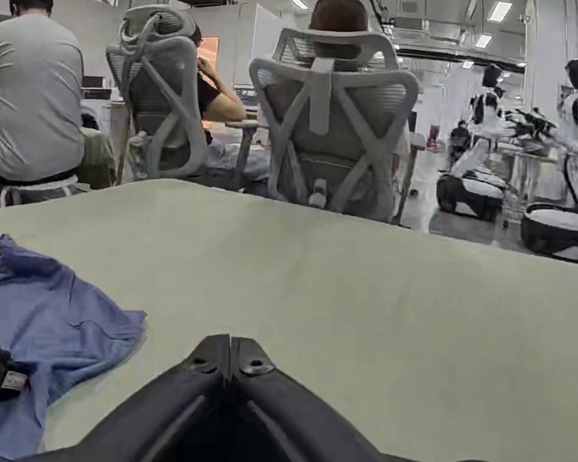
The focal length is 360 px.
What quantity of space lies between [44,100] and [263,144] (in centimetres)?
98.4

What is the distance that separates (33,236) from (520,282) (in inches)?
39.88

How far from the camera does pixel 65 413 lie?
0.830 ft

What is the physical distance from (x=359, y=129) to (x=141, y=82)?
88.3cm

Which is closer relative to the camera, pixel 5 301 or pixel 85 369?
pixel 85 369

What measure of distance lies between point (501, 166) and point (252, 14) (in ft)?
16.897

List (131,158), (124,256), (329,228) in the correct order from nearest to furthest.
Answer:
(124,256) < (329,228) < (131,158)

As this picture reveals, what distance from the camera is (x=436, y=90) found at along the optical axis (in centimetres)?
697.9

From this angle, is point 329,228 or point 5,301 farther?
point 329,228

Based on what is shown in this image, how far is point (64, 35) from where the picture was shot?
38.60 inches

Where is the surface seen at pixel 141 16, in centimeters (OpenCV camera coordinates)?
(-56.0, -82.9, 113.3)

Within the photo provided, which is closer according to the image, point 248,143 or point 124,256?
point 124,256

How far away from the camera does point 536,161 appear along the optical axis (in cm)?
311.6

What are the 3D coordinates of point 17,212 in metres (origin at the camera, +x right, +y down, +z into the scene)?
(-0.638, -0.026, 0.684)

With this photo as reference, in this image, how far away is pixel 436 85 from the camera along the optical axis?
695.3 centimetres

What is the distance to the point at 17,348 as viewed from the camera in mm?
297

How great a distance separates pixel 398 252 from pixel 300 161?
506 millimetres

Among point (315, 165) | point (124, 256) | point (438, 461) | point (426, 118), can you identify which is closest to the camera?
point (438, 461)

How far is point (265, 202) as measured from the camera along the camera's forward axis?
108.4 centimetres

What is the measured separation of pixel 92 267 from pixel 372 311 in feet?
1.463

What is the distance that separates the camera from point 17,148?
900mm

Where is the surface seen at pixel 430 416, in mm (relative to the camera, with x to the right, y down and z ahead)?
(150, 194, 329)

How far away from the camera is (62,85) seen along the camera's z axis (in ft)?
3.207
